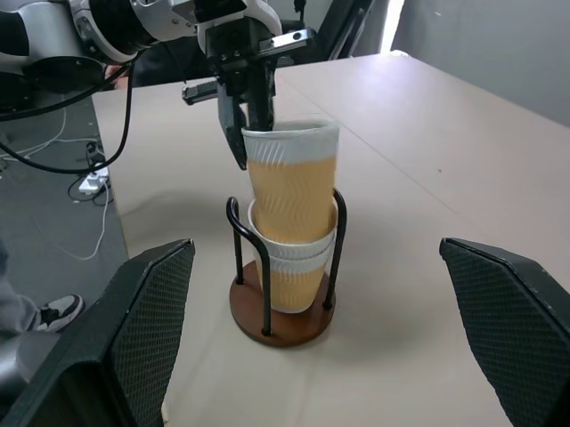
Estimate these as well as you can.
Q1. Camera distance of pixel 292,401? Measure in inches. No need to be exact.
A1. 10in

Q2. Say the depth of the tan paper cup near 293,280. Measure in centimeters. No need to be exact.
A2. 27cm

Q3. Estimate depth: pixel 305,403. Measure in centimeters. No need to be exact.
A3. 26cm

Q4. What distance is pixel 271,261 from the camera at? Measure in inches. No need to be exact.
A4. 10in

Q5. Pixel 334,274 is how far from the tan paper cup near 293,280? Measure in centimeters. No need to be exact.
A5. 4cm

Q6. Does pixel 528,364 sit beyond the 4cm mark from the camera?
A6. Yes

